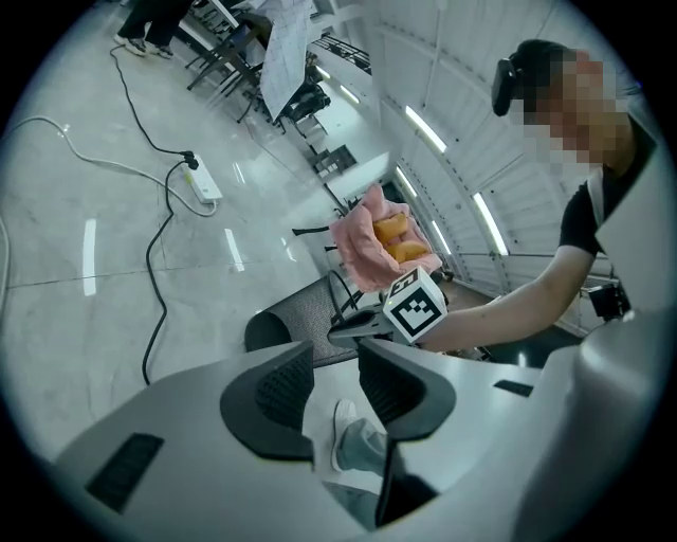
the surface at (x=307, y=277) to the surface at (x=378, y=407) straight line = 80.5 centimetres
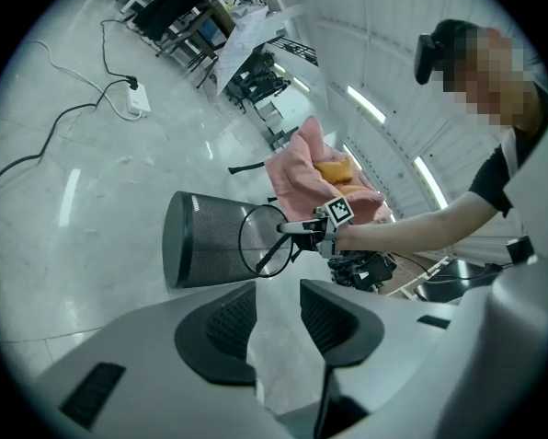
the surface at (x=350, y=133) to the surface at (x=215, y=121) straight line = 517.4 centimetres
